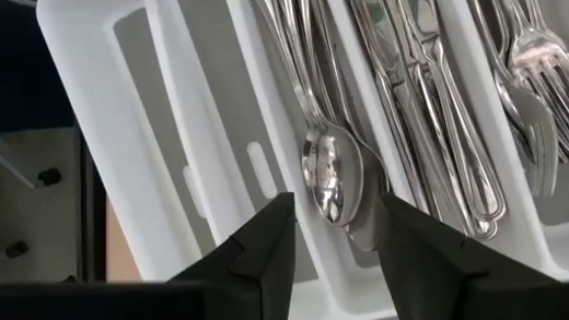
For the spot at pixel column 479, row 115 versus the spot at pixel column 82, row 265, closer to the camera is the spot at pixel column 479, row 115.
Measured from the camera, the spot at pixel column 489, row 101 is 17.7 cm away.
Between the spot at pixel column 31, row 226 and the spot at pixel column 374, row 294, the one lying at greater depth is the spot at pixel column 31, row 226.
